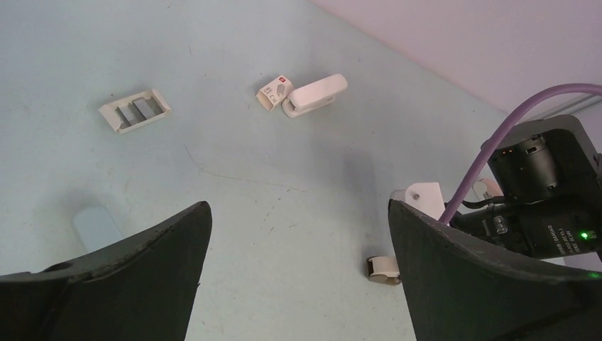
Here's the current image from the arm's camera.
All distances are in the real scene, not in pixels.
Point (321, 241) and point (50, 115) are 326 mm apart.
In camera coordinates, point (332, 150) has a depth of 468 mm.
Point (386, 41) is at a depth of 654 mm.
